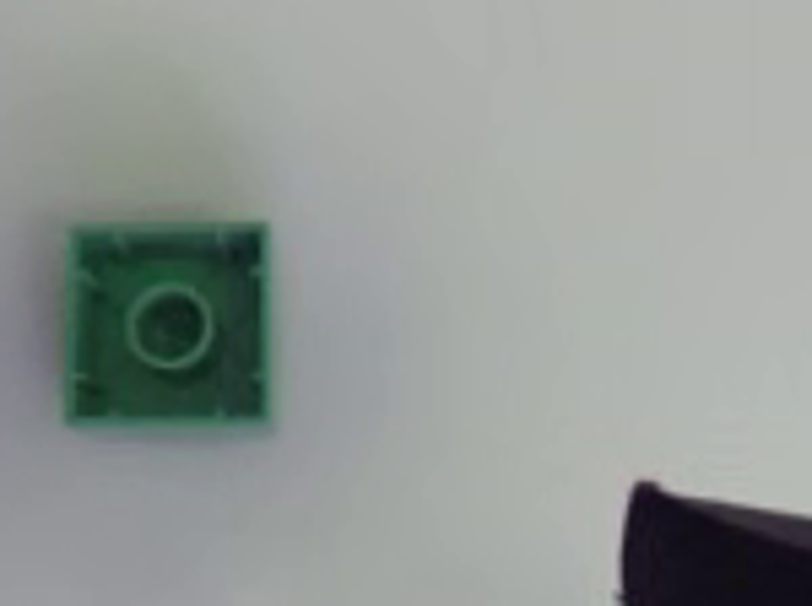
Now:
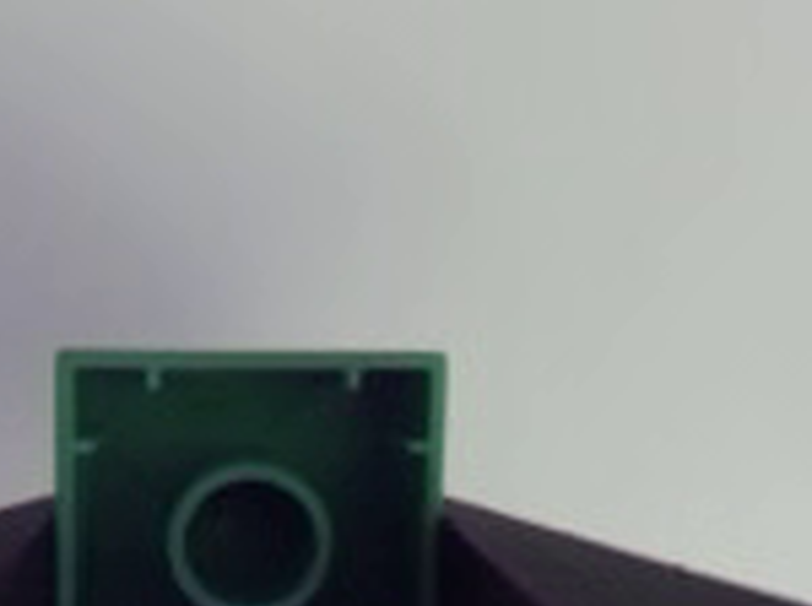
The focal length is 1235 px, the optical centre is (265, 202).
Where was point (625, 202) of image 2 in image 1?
[663, 15]
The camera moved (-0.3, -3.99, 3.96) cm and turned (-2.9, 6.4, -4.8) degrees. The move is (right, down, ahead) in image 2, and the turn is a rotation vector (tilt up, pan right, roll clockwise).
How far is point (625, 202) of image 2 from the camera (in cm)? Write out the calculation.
Same point in image 1: (663, 15)
Lens distortion: too large to triangulate
Depth by eye ≈ 18.1 cm
